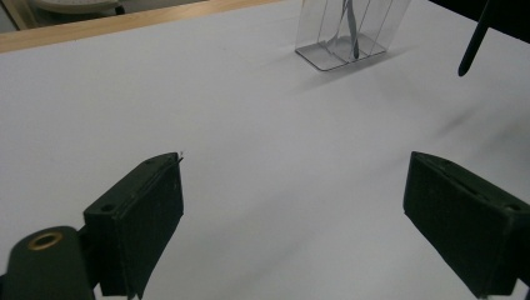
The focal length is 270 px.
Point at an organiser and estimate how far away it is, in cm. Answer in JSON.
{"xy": [346, 34], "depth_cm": 30.2}
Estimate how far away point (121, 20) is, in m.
0.410
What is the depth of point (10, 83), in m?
0.268
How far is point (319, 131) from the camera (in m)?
0.261
